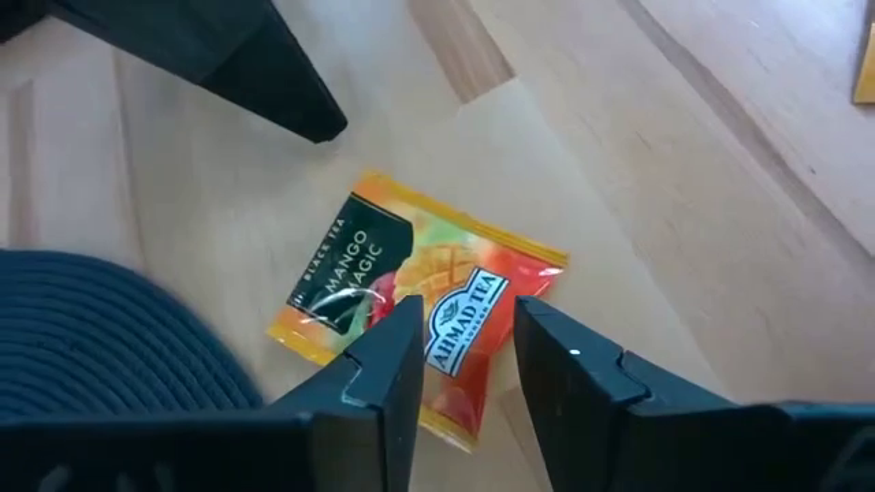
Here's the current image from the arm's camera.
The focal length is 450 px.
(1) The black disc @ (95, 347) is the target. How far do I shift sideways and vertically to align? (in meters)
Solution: left by 0.133 m, then down by 0.035 m
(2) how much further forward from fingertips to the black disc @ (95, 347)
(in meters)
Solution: 0.039 m
